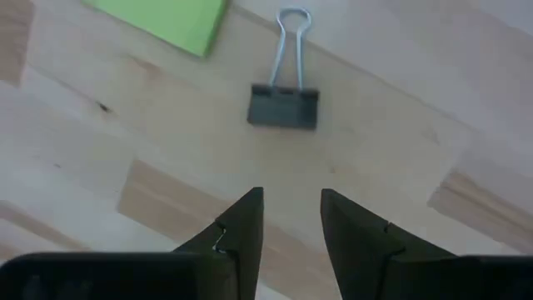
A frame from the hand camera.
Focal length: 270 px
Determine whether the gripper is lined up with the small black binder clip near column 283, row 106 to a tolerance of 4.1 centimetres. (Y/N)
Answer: Y
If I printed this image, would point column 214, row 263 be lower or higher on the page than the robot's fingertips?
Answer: lower
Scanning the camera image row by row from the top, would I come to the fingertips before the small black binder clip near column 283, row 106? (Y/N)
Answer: N
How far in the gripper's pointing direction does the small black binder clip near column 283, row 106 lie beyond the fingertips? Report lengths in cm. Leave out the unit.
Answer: 3.7
